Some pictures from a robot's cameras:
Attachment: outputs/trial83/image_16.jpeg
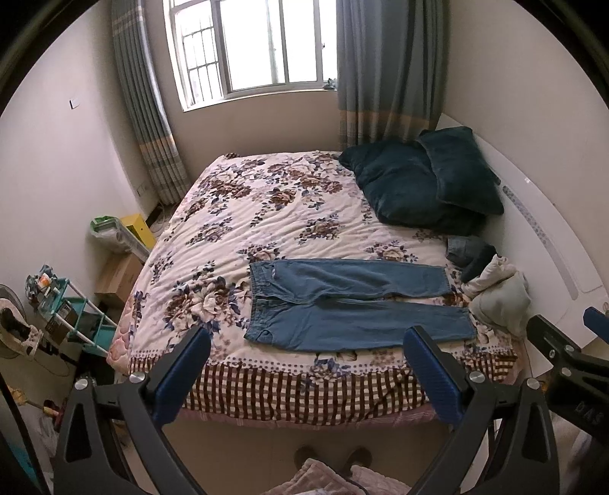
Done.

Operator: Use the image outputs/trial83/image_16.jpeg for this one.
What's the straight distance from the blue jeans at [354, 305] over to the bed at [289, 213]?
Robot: About 0.63 metres.
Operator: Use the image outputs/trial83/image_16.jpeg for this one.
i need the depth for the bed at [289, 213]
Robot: About 1.24 metres.
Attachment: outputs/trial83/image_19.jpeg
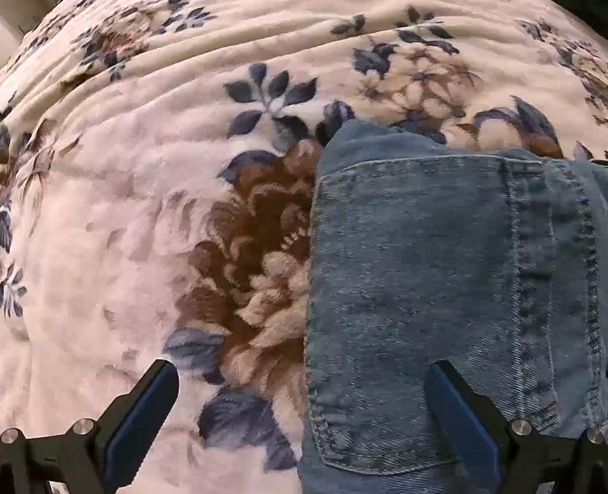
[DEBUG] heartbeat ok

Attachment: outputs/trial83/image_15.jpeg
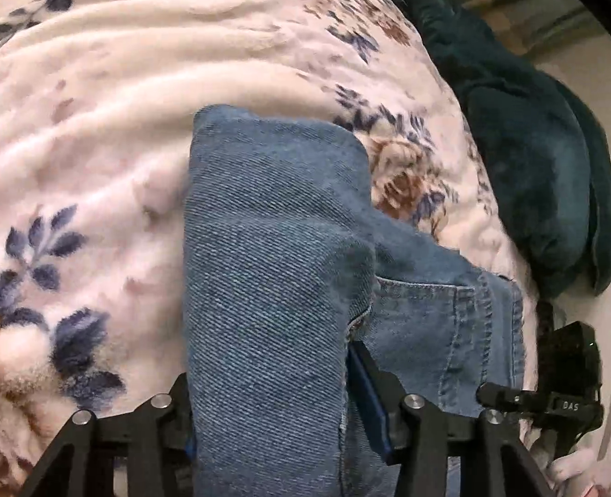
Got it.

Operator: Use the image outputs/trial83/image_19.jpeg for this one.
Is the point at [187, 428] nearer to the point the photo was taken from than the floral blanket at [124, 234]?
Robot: Yep.
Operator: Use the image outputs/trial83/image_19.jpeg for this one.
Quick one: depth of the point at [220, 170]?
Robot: About 0.19 metres.
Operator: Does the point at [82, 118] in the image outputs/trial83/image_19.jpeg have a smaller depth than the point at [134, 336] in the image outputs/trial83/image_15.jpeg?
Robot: Nope.
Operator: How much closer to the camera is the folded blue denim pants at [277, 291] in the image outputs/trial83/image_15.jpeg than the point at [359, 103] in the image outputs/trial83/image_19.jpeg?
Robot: 0.11 metres.
